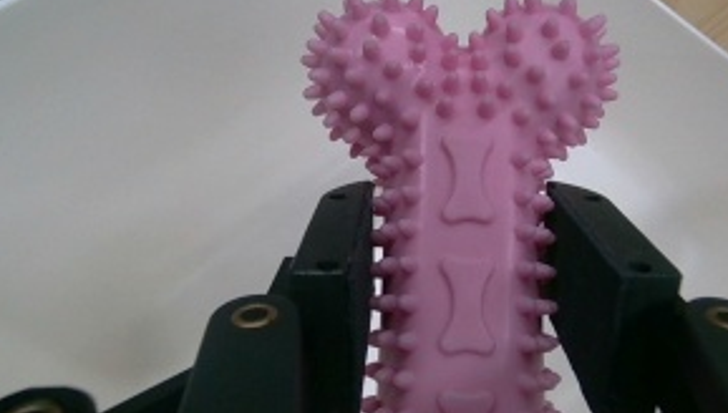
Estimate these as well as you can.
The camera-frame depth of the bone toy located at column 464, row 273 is 76 mm.
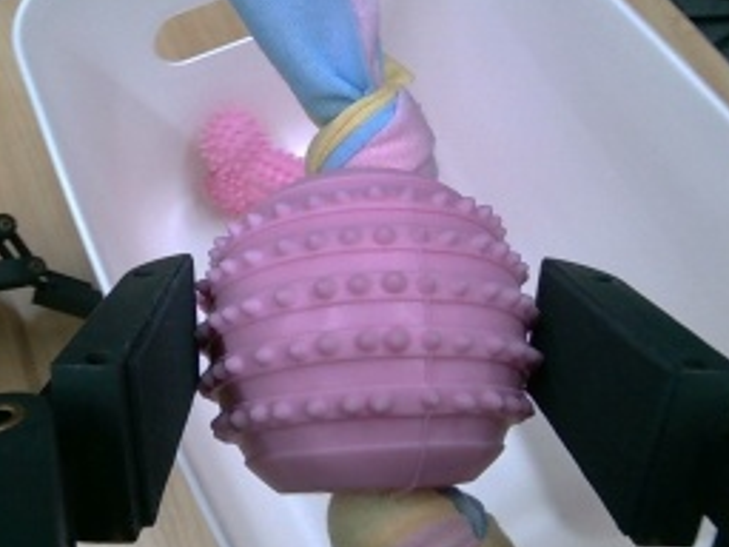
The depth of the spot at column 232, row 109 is 292 mm.
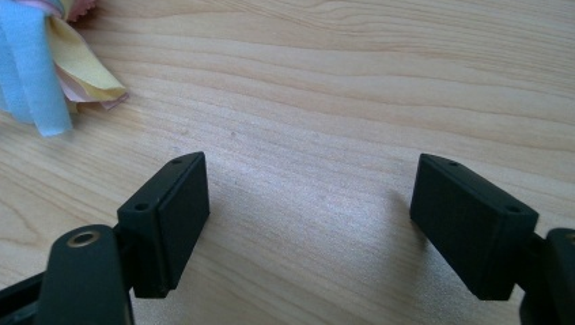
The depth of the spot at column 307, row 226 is 101 mm.
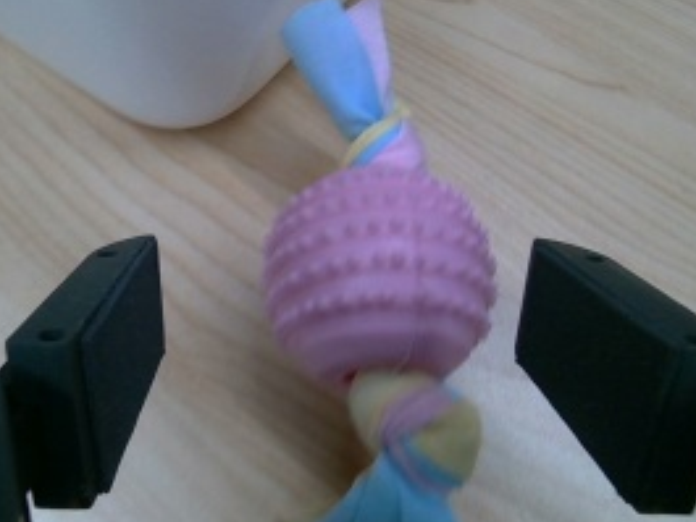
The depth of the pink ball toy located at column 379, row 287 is 116 mm.
